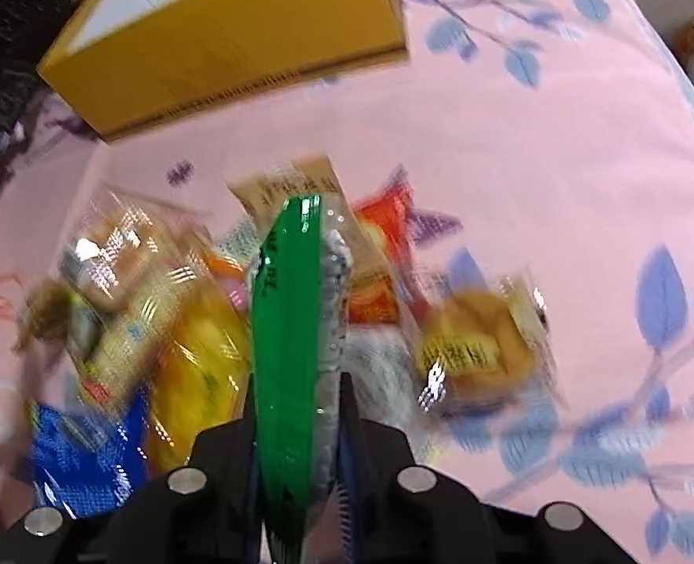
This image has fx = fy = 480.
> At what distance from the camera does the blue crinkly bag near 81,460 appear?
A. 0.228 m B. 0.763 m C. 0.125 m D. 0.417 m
A.
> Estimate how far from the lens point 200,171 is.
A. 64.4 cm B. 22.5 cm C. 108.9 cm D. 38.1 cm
D.
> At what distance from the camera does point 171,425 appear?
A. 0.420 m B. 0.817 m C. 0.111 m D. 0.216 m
D.
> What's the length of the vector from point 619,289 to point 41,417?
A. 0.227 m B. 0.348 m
B.
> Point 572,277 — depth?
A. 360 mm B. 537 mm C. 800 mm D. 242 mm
D.
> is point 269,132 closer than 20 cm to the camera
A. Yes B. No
B.
